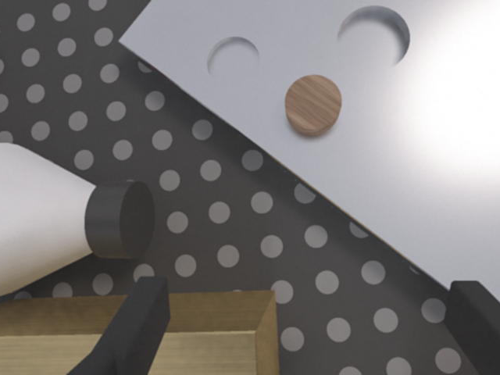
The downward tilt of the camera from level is 79°.
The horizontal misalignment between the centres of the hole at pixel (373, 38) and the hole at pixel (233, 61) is 61 mm.
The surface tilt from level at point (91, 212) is 8°.
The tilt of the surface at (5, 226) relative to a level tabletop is 27°.
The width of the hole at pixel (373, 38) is 31 mm.
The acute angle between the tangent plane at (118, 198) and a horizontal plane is 29°.
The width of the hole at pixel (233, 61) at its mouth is 24 mm.
